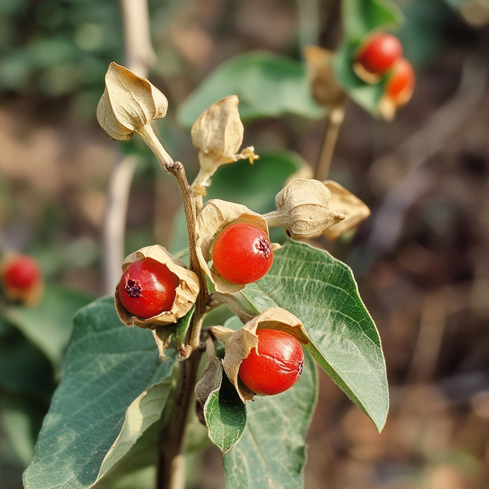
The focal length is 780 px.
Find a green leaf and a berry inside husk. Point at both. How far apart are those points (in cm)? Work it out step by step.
Green leaf: at (329, 322), depth ≈ 11.4 cm
Berry inside husk: at (272, 363), depth ≈ 10.5 cm
Gap in the image plane ≈ 1.0 cm
Depth gap = 11.4 − 10.5 = 0.9 cm
Straight-line distance = √(gap in the image plane² + depth gap²) = √(1.0² + 0.9²) = 1.3 cm
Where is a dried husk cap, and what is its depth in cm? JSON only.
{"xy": [218, 140], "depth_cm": 10.7}
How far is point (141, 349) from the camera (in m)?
0.133
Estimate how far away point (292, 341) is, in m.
0.107
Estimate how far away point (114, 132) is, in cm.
10.9
